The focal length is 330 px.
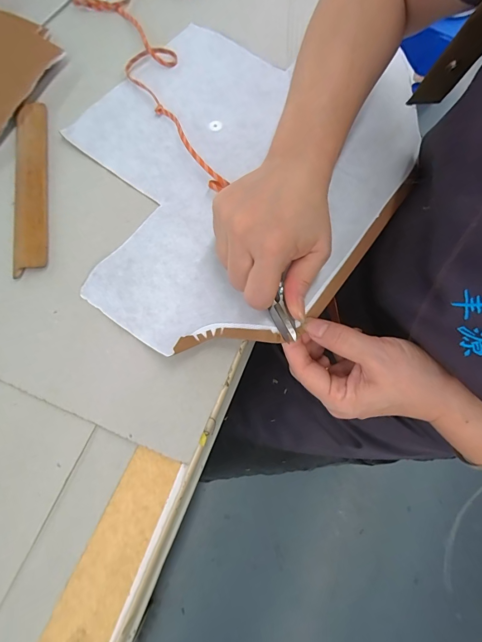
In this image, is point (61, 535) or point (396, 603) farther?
point (396, 603)

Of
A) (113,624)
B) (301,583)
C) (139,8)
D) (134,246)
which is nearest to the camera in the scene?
(113,624)

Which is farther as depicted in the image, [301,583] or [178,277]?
[301,583]

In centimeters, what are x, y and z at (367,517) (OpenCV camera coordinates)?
(35.5, 55.3, 92.8)

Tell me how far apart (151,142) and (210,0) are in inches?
8.87

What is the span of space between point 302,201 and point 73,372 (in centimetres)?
21.5

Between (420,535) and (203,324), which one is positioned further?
(420,535)

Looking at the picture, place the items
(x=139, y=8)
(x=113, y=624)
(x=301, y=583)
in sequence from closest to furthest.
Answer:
(x=113, y=624), (x=139, y=8), (x=301, y=583)

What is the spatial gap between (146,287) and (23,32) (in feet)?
1.050

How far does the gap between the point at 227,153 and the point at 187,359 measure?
0.203 meters

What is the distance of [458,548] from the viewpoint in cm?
92.3

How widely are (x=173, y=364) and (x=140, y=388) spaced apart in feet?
0.100

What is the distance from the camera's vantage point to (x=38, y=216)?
0.296m

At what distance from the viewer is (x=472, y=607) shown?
2.940 ft

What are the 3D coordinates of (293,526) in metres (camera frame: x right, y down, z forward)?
(0.143, 0.557, 0.893)

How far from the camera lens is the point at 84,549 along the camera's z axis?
0.225 m

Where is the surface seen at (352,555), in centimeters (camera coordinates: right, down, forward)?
(30.2, 63.4, 89.1)

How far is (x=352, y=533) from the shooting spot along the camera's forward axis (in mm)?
898

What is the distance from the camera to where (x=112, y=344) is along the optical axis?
26.4cm

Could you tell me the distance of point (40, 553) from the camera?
0.222 meters

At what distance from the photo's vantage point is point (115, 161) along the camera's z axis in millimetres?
317

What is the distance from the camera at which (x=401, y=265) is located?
0.249m

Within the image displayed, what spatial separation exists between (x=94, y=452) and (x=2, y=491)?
0.069 meters
